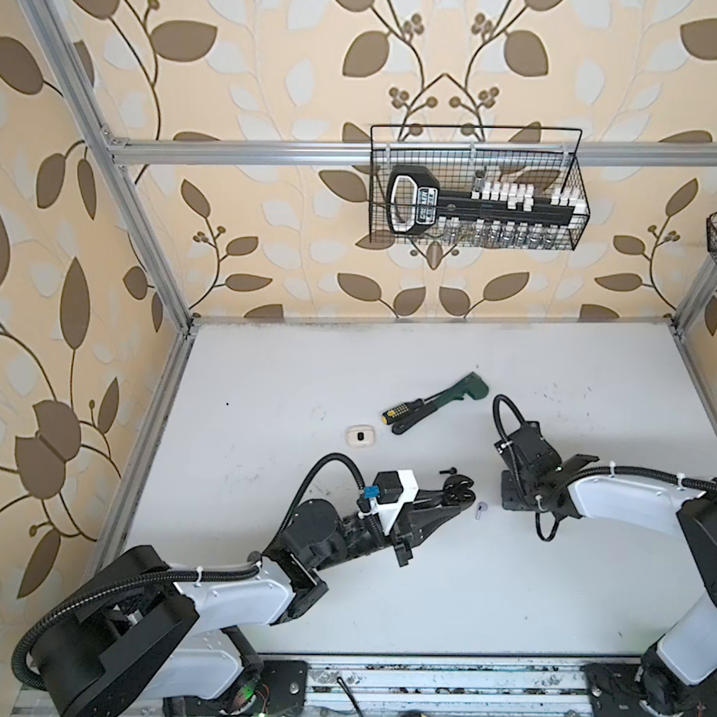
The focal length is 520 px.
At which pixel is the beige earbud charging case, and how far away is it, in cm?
(357, 436), 100.4 cm
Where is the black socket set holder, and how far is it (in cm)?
(416, 202), 84.9 cm
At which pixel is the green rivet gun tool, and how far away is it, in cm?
(402, 416), 104.1 cm
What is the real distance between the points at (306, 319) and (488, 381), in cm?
45.6
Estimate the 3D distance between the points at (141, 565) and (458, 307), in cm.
90.4
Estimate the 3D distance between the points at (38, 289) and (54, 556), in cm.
41.8
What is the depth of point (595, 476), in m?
0.637
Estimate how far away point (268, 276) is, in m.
1.167
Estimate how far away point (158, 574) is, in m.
0.487
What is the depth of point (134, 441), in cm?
107.7
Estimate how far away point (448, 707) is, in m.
0.742
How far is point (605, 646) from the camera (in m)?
0.798
